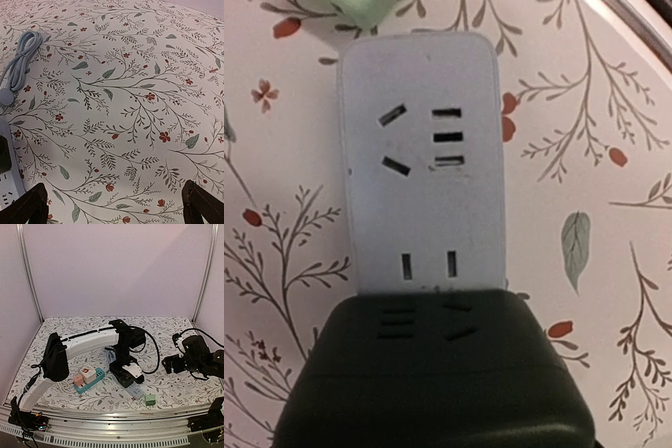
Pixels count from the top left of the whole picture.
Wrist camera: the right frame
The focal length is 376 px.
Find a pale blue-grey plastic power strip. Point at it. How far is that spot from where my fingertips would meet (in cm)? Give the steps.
Where the fingertips would meet: at (437, 428), depth ≈ 9.3 cm
Pale blue-grey plastic power strip: at (417, 163), depth ≈ 9.8 cm
Forward = object depth - fingertip depth = 9.8 - 9.3 = 0.5 cm
Right of the fingertips ≈ -0.5 cm
Down from the fingertips ≈ -7.1 cm
Straight-line distance = √(forward² + right² + down²) = √(0.5² + (-0.5)² + (-7.1)²) = 7.1 cm
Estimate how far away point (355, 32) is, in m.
0.114
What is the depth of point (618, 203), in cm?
13.0
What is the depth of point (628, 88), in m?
0.120
